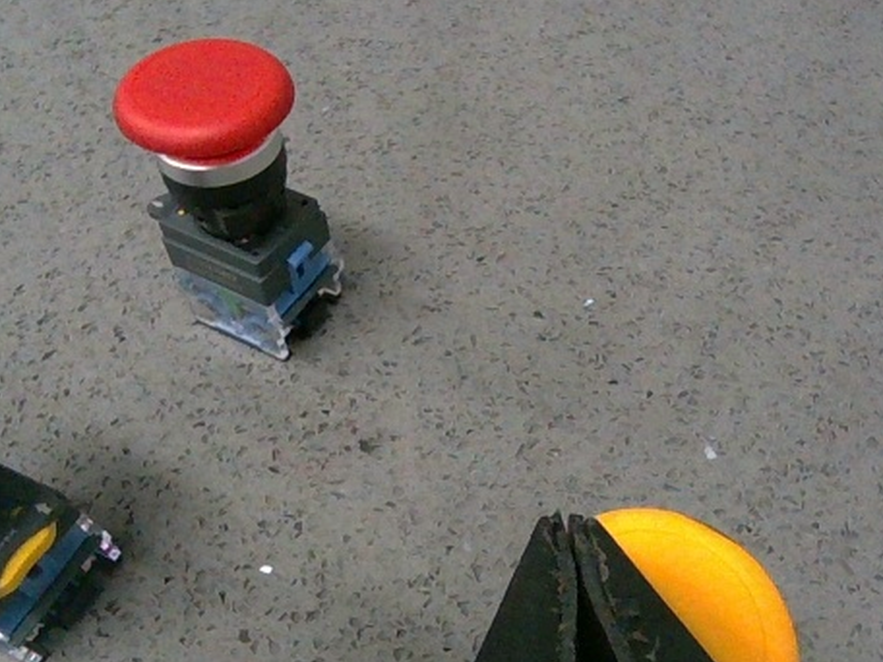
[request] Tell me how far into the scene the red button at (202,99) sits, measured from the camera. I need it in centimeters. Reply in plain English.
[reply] The camera is separated from the red button at (202,99) by 16.4 centimeters.
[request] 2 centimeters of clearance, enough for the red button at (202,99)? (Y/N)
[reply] N.
